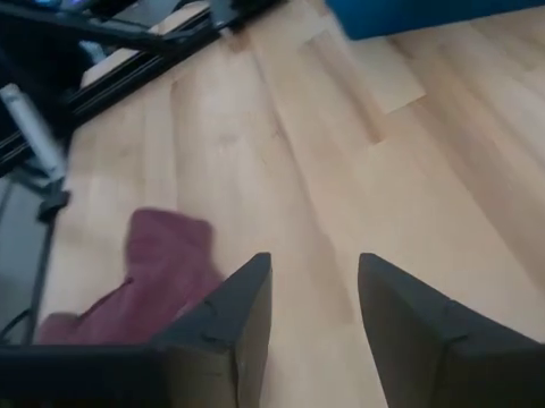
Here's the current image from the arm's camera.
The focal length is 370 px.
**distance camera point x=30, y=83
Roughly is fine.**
around 0.55 metres

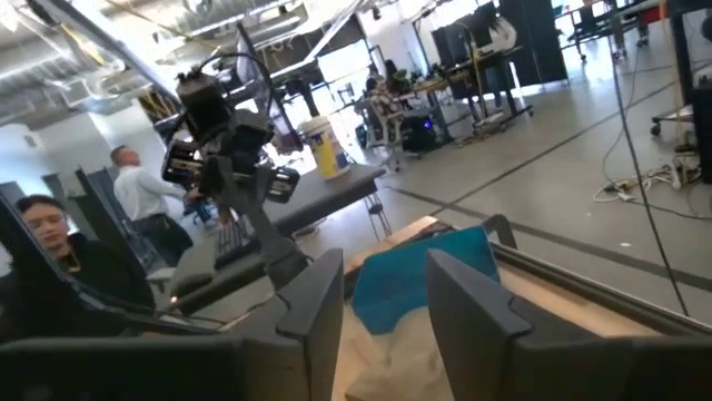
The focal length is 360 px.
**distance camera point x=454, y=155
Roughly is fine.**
around 4.74 metres

